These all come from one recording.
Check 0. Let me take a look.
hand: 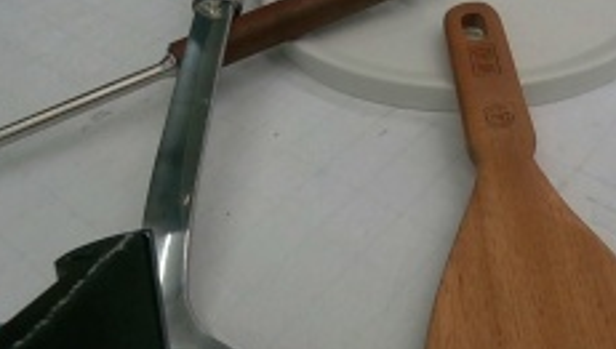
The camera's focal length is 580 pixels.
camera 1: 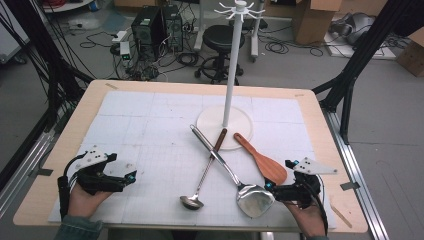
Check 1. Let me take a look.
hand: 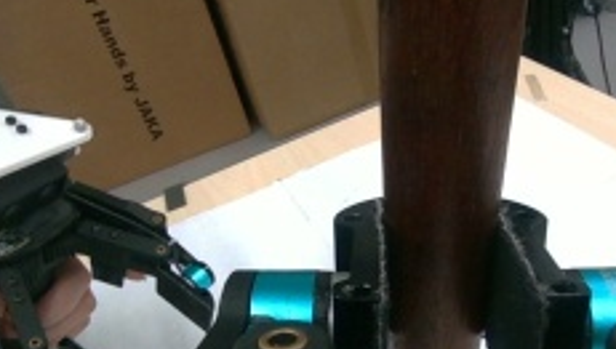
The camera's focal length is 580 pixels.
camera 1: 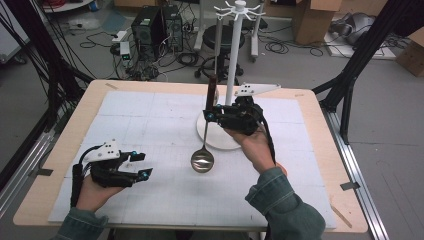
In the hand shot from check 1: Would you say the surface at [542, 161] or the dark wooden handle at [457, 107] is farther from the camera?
surface at [542, 161]

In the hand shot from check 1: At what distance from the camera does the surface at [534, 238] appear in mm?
85

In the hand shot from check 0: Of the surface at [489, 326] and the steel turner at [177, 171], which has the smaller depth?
surface at [489, 326]

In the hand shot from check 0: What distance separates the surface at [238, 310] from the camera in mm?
184

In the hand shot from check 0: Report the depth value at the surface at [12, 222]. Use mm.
230

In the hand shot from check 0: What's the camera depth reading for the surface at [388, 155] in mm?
225

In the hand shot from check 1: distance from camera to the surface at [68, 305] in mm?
339

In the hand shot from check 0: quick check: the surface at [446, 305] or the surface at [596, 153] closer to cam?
surface at [446, 305]

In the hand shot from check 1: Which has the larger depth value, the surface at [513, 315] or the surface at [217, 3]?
surface at [217, 3]

